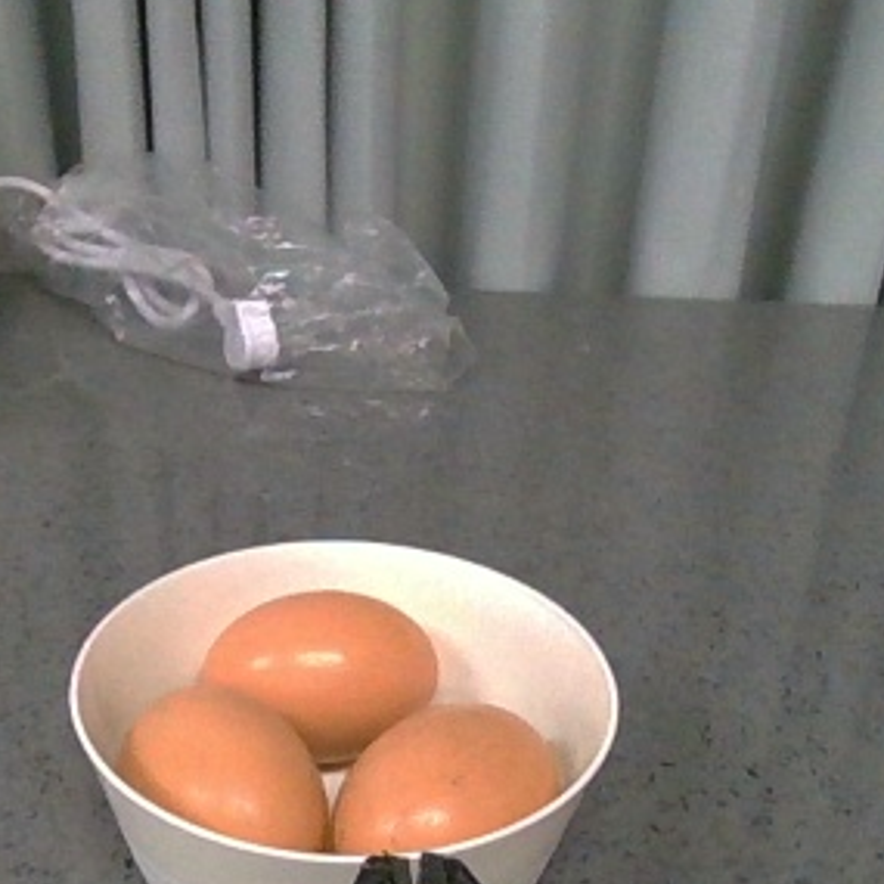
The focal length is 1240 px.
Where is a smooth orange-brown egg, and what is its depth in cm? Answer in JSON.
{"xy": [463, 770], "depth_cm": 24.6}
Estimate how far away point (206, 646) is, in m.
0.307
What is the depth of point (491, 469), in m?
0.472
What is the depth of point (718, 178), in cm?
62.5
